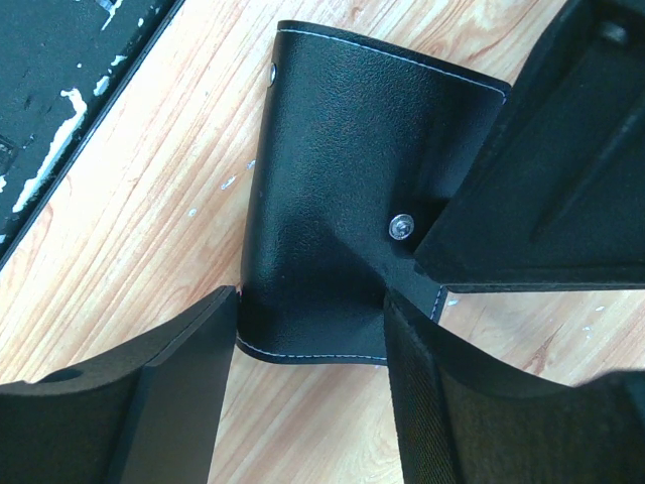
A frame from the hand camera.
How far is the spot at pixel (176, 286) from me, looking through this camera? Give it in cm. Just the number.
15.8
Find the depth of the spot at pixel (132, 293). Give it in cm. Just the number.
15.6
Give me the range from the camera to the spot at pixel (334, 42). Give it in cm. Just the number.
12.5
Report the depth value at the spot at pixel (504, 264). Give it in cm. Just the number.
10.8
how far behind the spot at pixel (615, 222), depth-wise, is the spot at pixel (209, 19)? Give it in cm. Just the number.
4.9
